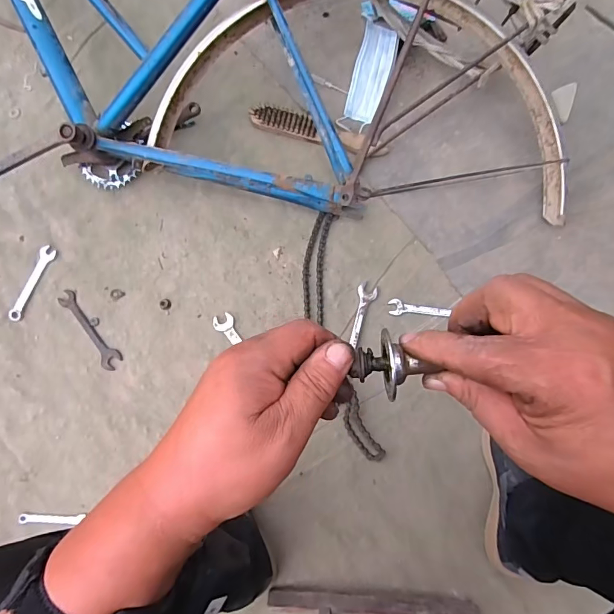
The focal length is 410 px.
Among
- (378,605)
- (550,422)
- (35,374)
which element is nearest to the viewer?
(550,422)

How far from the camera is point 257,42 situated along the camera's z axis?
79.2cm

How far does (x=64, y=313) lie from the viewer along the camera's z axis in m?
0.734

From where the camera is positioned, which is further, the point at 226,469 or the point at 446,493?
the point at 446,493

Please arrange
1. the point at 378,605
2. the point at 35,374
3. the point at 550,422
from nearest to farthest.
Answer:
1. the point at 550,422
2. the point at 378,605
3. the point at 35,374

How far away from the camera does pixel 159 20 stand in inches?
30.21

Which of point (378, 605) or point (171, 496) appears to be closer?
point (171, 496)

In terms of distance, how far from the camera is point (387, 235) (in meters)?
0.744

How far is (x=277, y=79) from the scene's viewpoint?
0.785 metres

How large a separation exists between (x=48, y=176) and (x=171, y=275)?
297 millimetres

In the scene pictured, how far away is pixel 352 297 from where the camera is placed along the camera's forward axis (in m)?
0.732

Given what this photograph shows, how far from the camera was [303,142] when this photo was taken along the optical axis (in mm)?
762

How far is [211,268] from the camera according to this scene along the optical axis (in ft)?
2.418

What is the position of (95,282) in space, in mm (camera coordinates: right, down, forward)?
(-381, -44, 740)

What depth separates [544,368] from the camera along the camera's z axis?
7.26 inches

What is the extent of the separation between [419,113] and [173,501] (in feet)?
2.455

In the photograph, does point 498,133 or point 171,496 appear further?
point 498,133

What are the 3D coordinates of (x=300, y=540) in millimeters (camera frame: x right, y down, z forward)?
(-11, 381, 673)

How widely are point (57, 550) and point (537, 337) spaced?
259 mm

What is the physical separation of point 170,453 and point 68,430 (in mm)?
615

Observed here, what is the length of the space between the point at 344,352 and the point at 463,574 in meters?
0.643

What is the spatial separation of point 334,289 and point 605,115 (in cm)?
60.7

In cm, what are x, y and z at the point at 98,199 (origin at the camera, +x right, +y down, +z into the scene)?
(-38.3, -19.8, 75.5)
